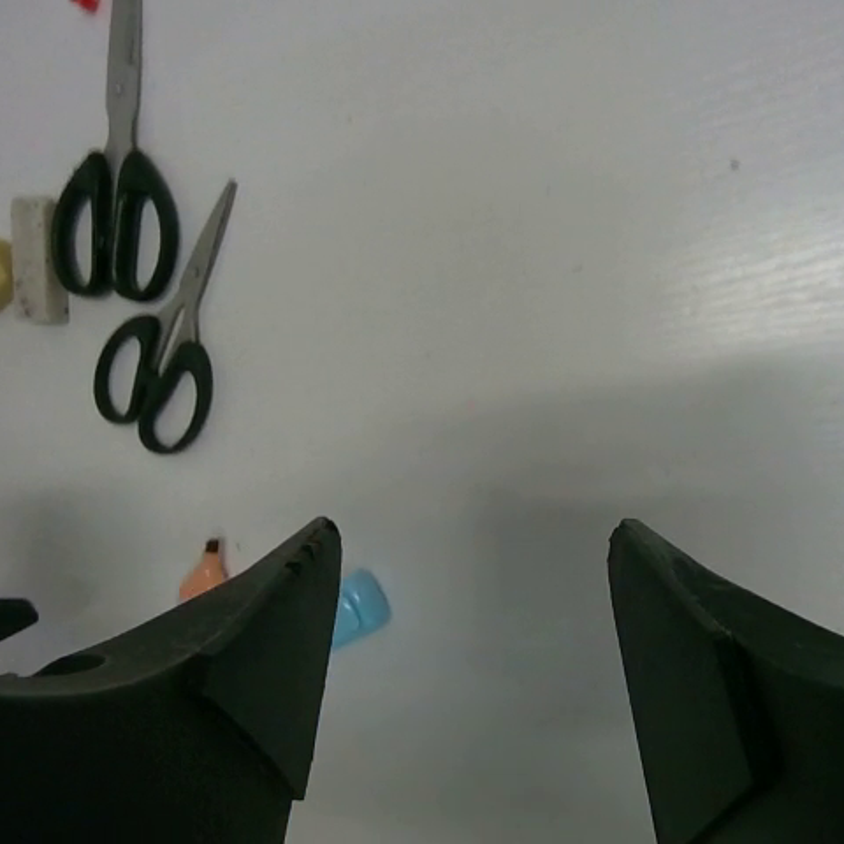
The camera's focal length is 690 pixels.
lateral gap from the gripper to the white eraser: left by 7.5 inches
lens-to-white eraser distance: 11.7 inches
